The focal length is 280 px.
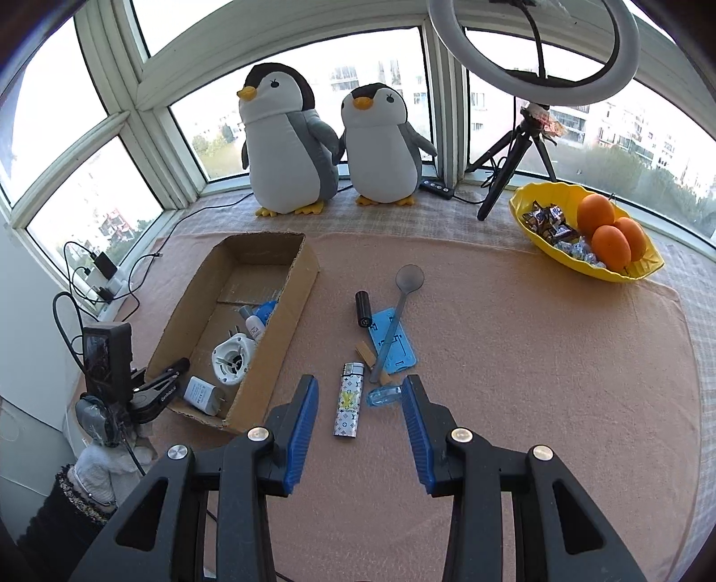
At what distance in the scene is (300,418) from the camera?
0.088 m

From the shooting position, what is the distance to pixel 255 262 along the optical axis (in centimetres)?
42.3

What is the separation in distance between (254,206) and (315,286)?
0.321 m

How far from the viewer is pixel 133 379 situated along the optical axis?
260mm

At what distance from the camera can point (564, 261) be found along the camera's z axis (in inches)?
11.43

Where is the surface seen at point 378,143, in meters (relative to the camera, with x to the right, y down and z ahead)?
(0.029, -0.259, 0.369)

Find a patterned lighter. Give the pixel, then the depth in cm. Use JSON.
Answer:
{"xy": [348, 404], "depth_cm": 27.1}

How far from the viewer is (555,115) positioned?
0.987 ft

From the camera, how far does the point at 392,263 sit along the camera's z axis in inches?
14.98

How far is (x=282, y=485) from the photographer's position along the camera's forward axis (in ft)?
0.209

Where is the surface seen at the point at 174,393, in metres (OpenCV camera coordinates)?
(-0.214, 0.095, 0.259)

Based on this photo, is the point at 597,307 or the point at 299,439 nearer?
the point at 299,439

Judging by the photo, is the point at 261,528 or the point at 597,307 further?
the point at 597,307

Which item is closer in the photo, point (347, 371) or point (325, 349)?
point (347, 371)

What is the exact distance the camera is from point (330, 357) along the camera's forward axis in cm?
31.7

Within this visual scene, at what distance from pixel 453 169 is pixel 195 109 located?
62.9 cm

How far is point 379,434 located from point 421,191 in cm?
42.2

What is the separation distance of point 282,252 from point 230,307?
0.115 meters
